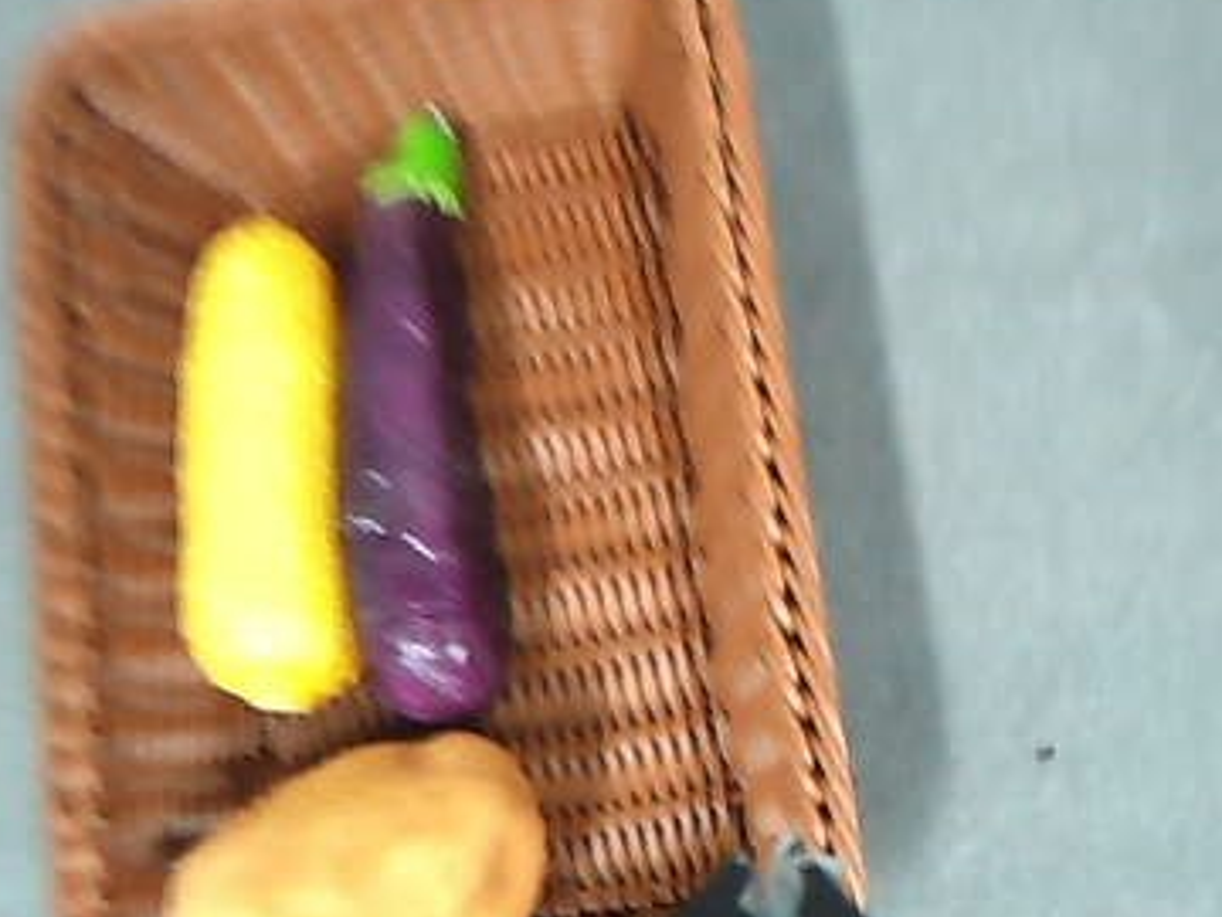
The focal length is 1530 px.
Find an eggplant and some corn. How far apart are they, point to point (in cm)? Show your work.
Eggplant: at (415, 466), depth ~ 37.7 cm
Corn: at (259, 507), depth ~ 37.9 cm
Difference in the image plane ~ 4.0 cm
Depth difference = 37.9 - 37.7 = 0.2 cm
Distance = sqrt(difference in the image plane**2 + depth difference**2) = sqrt(4.0**2 + 0.2**2) = 4.0 cm
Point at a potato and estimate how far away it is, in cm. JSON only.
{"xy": [358, 874], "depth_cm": 34.2}
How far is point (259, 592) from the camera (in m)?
0.37
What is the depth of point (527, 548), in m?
0.42
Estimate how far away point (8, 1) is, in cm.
46.6
